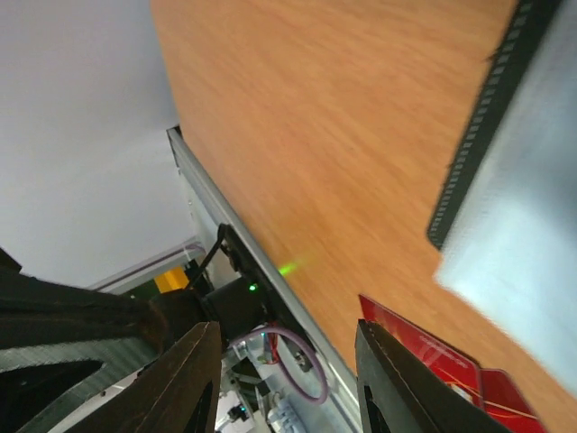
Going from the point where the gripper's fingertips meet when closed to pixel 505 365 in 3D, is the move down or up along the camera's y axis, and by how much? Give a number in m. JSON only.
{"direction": "down", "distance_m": 0.028}

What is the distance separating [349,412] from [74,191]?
0.507 metres

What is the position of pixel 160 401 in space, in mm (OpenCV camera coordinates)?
(-21, 31, 57)

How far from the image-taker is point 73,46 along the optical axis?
428 millimetres

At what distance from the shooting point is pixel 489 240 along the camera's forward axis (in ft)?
0.361

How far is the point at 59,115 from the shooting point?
47.1cm

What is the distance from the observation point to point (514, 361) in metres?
0.136

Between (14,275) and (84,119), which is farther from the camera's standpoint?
(84,119)

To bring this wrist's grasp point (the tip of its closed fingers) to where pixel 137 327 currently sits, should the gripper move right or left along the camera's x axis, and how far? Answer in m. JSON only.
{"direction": "left", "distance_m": 0.043}

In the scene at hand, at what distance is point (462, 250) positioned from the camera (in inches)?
4.77

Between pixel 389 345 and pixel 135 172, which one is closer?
pixel 389 345

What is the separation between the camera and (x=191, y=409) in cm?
7.4

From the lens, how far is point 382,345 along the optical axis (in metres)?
0.076

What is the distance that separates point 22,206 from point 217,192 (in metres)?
0.312

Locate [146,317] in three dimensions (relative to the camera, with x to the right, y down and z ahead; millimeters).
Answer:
(-41, 31, 105)

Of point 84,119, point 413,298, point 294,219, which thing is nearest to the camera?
point 413,298

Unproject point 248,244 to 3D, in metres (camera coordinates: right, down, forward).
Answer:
(-0.044, 0.035, 0.413)

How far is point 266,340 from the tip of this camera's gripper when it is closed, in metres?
0.369

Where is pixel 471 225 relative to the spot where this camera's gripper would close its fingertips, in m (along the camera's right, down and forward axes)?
(0.060, -0.030, 0.019)

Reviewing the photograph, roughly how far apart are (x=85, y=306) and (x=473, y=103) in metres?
0.129

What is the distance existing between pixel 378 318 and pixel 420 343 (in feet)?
0.114

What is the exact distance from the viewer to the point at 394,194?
15.7 centimetres

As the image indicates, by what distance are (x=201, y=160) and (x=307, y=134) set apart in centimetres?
29.6

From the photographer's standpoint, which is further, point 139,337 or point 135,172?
point 135,172

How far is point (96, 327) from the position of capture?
9.6cm

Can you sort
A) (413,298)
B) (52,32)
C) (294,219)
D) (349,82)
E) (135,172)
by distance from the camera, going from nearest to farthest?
(349,82) → (413,298) → (294,219) → (52,32) → (135,172)

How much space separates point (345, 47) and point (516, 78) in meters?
0.072
